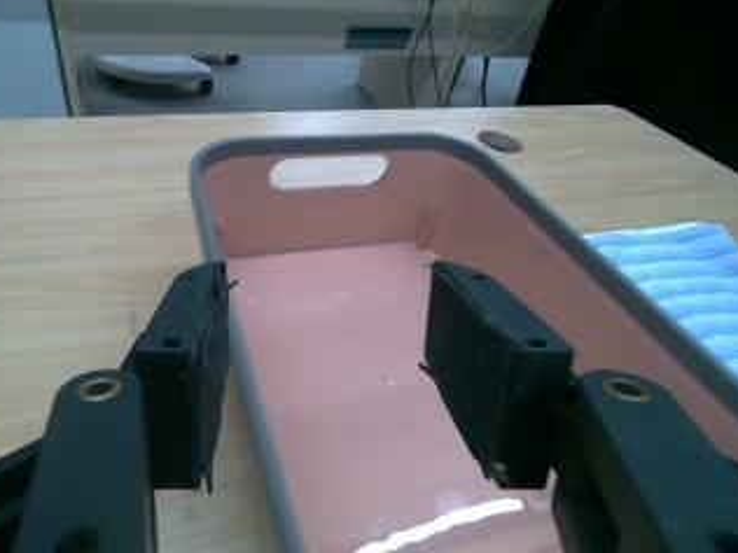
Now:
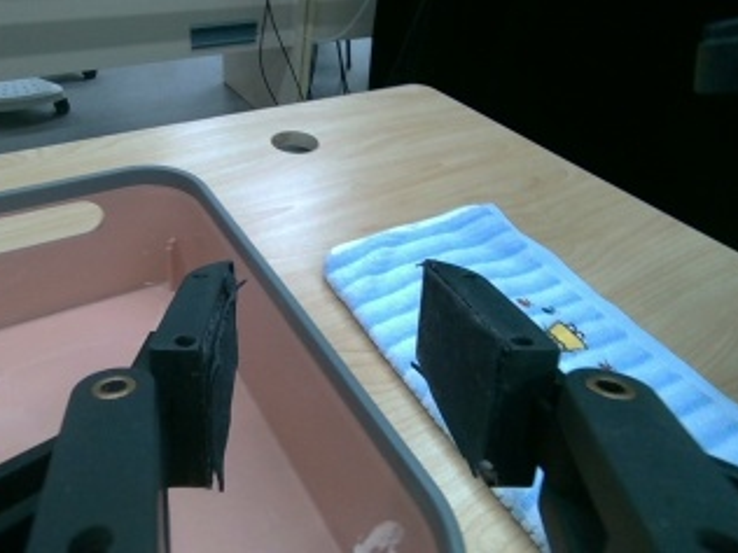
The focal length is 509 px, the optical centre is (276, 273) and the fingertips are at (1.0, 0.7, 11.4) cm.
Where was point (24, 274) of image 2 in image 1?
[312, 209]
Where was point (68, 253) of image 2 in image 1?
[348, 199]
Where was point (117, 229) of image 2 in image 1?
[393, 186]
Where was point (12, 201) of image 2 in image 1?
[329, 145]
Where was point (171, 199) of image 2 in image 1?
[450, 167]
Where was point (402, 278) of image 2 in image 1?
[635, 275]
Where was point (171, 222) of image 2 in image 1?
[440, 187]
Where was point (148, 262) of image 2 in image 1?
[405, 220]
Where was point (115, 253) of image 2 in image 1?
[382, 206]
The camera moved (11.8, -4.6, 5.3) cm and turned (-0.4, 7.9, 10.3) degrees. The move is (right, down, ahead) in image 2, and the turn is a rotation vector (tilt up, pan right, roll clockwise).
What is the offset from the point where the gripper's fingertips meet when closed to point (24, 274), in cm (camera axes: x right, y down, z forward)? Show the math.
In image 1: (312, 209)
Lens distortion: small
Without the rotation = (312, 209) rotated by (0.4, -7.9, -10.3) degrees = (230, 206)
Disparity in x = 230 - 24 = 206 px
Pixels from centre = 230 - 276 = -46 px
Depth = (focal length × move right - pixels from centre × move ahead) / disparity = (509 × 11.8 - (-46) × 5.3) / 206 = (6006.2 - (-243.8)) / 206 = 6250 / 206 = 30.3 cm
Right of the camera = (x - centre x) × depth / focal length = (24 - 276) × 30.3 / 509 = -15.0 cm
Down from the camera = (y - centre y) × depth / focal length = (274 - 273) × 30.3 / 509 = 0.1 cm
From the fingertips = (right, down, depth) - fingertips = (-15.0, 0.1, 30.3) - (1.0, 0.7, 11.4) = (-16.0, -0.6, 18.9) cm
Is that point where the fingertips would close? no
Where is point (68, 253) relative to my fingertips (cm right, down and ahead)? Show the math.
In image 1: (348, 199)
Lens distortion: small
Without the rotation = (348, 199) rotated by (0.4, -7.9, -10.3) degrees = (263, 191)
Disparity in x = 263 - 68 = 195 px
Pixels from centre = 263 - 276 = -13 px
Depth = (focal length × move right - pixels from centre × move ahead) / disparity = (509 × 11.8 - (-13) × 5.3) / 195 = (6006.2 - (-68.9)) / 195 = 6075.1 / 195 = 31.2 cm
Right of the camera = (x - centre x) × depth / focal length = (68 - 276) × 31.2 / 509 = -12.7 cm
Down from the camera = (y - centre y) × depth / focal length = (253 - 273) × 31.2 / 509 = -1.2 cm
From the fingertips = (right, down, depth) - fingertips = (-12.7, -1.2, 31.2) - (1.0, 0.7, 11.4) = (-13.7, -1.9, 19.8) cm
Is that point where the fingertips would close? no
